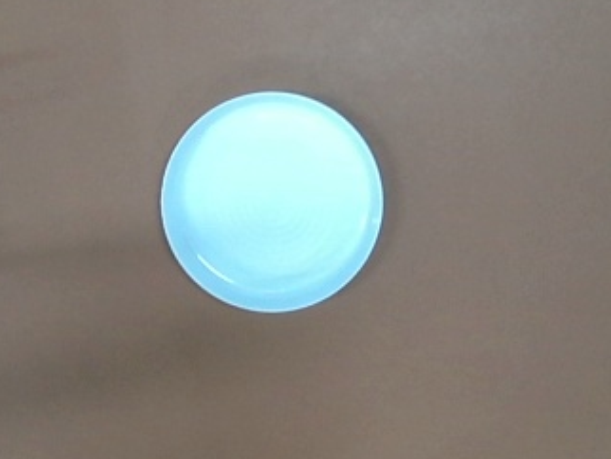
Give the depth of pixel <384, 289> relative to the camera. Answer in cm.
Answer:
63.9 cm
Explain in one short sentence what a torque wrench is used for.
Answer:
A torque wrench is used to tighten bolts or nuts to a specific torque.
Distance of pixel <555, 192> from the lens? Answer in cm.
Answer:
62.5 cm
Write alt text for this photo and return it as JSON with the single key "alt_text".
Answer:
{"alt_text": "A round, light blue plate on a plain brown surface, seen from above."}
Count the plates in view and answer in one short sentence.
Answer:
There is one plate in view.
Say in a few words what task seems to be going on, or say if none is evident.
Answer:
No clear task evident
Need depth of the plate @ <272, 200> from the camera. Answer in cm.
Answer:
62.5 cm
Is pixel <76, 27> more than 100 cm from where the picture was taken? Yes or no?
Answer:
no
